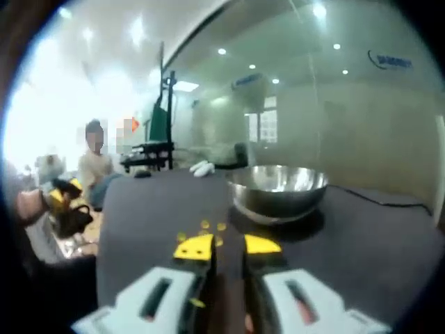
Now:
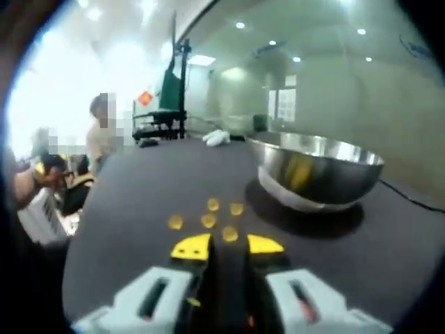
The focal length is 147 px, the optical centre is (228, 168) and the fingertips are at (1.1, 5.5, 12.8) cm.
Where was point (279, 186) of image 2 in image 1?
[249, 211]
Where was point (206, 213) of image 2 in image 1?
[200, 229]
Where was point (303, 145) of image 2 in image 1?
[268, 176]
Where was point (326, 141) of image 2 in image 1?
[289, 169]
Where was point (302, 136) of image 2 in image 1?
[268, 167]
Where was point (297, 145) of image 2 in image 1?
[264, 176]
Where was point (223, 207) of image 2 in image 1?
[212, 226]
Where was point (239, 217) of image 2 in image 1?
[224, 231]
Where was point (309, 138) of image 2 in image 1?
[272, 169]
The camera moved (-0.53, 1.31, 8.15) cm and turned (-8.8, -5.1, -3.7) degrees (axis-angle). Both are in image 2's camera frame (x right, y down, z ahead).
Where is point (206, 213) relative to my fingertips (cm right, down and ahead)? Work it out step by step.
Match in image 1: (200, 229)
Lens distortion: too large to triangulate
Estimated depth ≈ 17.1 cm
Right of the camera ≈ -2.7 cm
Down from the camera ≈ 5.4 cm
Offset = (right, down, depth) − fingertips = (-2.7, 5.4, 17.1) − (1.1, 5.5, 12.8) = (-3.8, -0.1, 4.3) cm
Is that point where the fingertips would close? no
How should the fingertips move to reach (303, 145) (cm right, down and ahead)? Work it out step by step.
Match in image 1: (268, 176)
Lens distortion: too large to triangulate
Estimated depth ≈ 24.3 cm
Right of the camera ≈ 13.8 cm
Down from the camera ≈ -4.3 cm
Offset = (right, down, depth) − fingertips = (13.8, -4.3, 24.3) − (1.1, 5.5, 12.8) = (12.7, -9.8, 11.5) cm
Is that point where the fingertips would close? no
